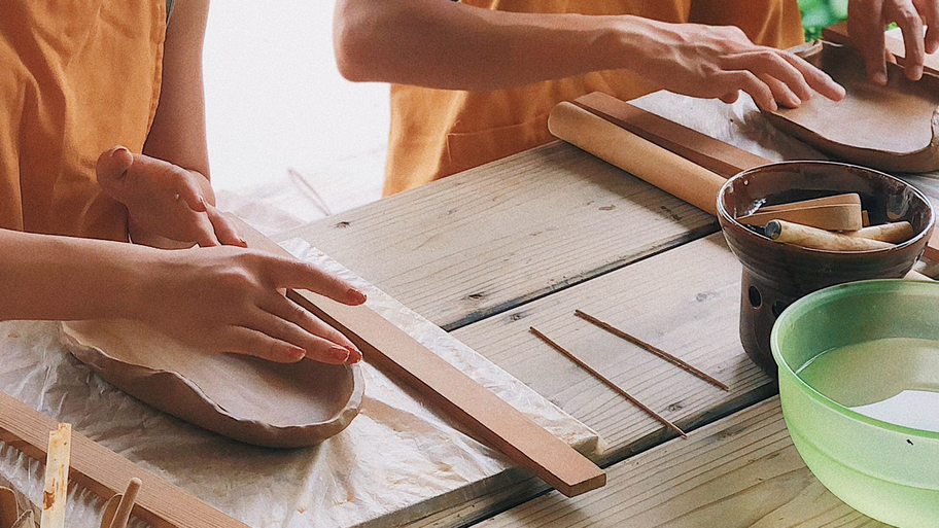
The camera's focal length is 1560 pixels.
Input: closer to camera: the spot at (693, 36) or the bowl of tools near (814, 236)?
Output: It looks like the bowl of tools near (814, 236) is nearer.
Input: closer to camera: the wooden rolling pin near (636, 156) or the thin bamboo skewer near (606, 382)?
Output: It looks like the thin bamboo skewer is nearer.
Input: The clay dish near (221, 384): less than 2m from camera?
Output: Yes.
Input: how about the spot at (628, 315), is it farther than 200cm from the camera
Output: No.
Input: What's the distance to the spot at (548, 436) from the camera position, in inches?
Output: Its depth is about 46.1in.
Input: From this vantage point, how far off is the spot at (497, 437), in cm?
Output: 116.7cm from the camera.
